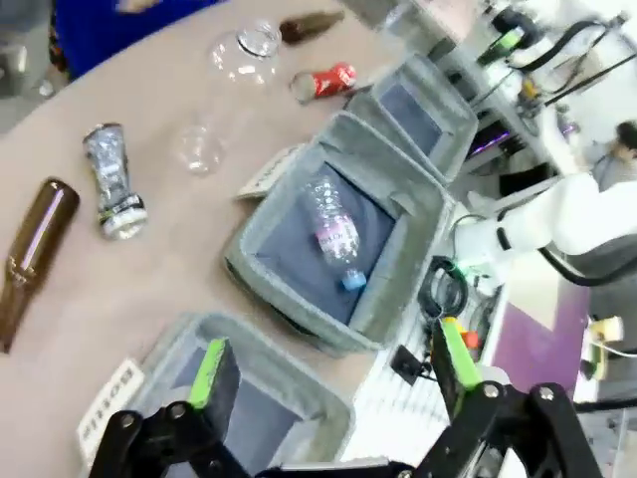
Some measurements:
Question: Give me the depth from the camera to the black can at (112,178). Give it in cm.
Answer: 35.8 cm.

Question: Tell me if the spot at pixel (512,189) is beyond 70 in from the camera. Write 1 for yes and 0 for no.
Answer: 1

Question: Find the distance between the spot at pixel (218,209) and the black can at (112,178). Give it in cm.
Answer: 14.9 cm.

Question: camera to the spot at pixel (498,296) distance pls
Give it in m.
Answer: 0.910 m.

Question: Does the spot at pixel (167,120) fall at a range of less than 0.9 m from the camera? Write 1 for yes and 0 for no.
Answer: 1

